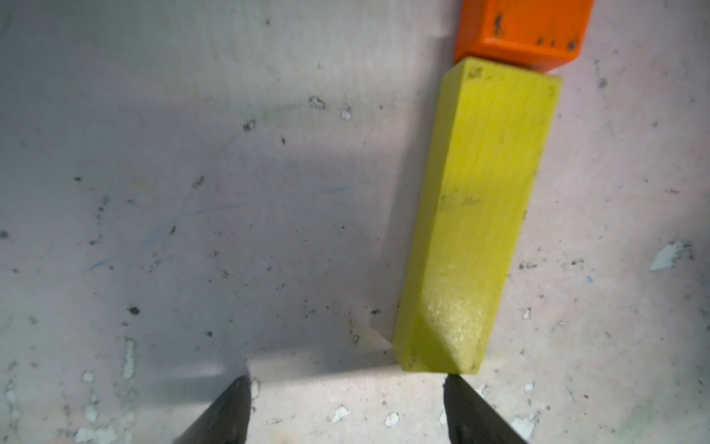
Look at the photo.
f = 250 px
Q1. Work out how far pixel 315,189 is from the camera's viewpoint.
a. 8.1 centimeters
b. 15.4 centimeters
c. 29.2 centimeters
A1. a

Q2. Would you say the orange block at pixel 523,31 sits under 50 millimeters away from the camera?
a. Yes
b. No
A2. b

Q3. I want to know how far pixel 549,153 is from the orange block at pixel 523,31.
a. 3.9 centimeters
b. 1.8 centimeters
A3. a

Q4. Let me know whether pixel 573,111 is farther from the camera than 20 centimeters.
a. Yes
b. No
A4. b

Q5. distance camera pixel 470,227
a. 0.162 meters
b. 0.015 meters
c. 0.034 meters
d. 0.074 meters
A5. d

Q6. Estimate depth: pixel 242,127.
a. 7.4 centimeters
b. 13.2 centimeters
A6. a

